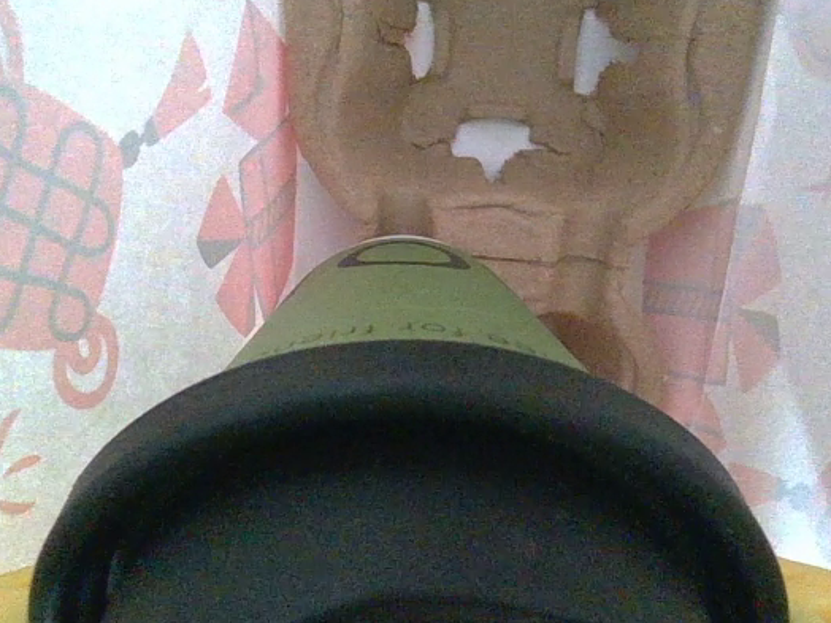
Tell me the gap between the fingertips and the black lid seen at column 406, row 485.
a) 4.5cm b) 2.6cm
a
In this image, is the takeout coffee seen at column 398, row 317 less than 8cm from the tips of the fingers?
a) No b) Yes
b
